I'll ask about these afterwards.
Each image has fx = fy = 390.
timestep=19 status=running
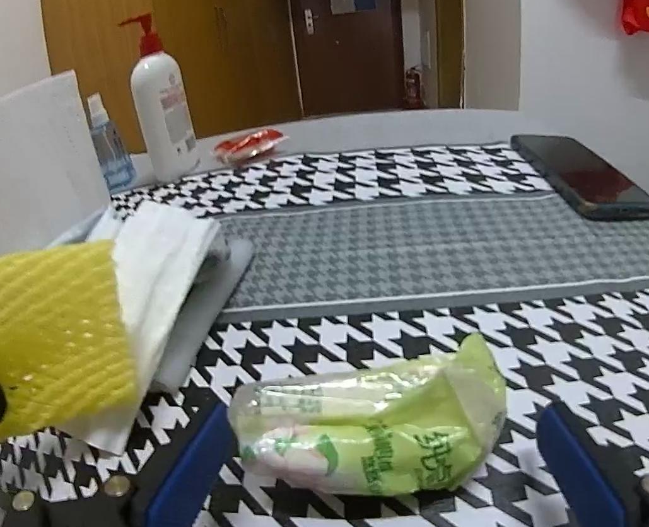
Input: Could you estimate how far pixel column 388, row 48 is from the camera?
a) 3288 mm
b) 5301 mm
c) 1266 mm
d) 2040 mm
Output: a
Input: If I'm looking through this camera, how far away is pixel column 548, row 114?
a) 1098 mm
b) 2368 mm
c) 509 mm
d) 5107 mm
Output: a
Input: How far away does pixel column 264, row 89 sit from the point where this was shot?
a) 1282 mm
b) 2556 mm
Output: b
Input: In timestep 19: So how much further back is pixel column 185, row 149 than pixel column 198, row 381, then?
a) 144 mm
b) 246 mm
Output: b
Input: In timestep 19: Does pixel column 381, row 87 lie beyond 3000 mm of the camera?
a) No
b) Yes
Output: b
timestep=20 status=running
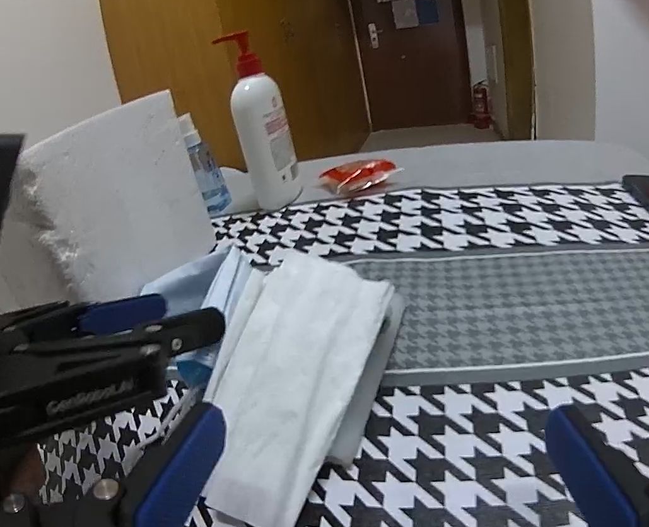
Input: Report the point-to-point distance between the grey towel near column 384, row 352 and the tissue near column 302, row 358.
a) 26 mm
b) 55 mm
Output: b
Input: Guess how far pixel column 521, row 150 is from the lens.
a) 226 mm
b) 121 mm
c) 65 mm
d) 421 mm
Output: d
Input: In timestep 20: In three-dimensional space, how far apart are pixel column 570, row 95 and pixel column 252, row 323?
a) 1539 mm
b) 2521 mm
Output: a
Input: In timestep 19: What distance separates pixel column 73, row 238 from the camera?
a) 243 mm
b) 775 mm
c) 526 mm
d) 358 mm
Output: a
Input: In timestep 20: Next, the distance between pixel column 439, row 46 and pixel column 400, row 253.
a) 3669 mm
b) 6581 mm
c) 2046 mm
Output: a
